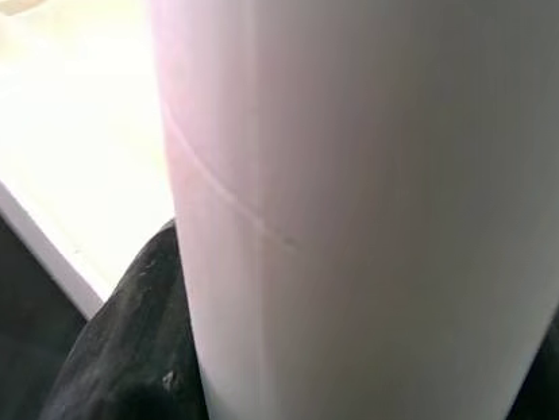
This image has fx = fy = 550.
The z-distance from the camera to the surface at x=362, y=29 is 4cm.
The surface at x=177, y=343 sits 6cm from the camera.
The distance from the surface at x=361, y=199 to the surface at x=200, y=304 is 2cm.
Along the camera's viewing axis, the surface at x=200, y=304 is 6cm out.
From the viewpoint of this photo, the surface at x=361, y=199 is 5cm away.
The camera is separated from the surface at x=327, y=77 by 5cm.
